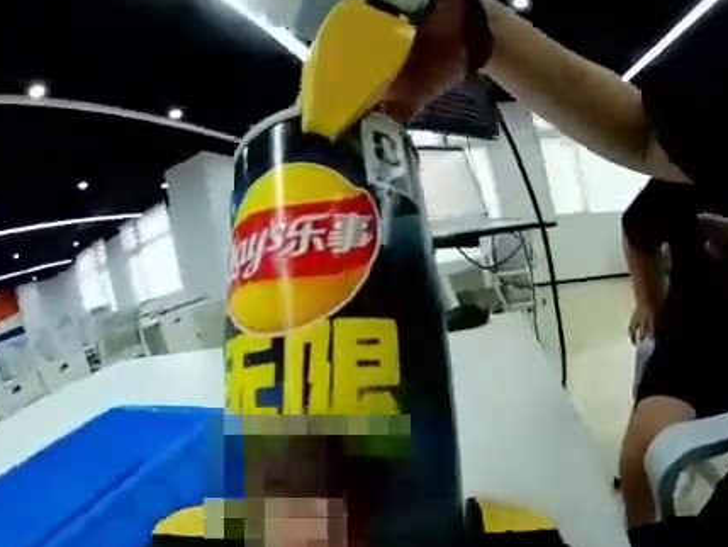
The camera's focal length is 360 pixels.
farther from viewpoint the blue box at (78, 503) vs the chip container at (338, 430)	The blue box
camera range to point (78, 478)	0.21 m
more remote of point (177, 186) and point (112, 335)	Point (177, 186)
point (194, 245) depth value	4.25 m
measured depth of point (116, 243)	4.94 m
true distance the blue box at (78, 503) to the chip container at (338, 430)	0.33 m
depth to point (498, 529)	0.07 m
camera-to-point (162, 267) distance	4.69 m
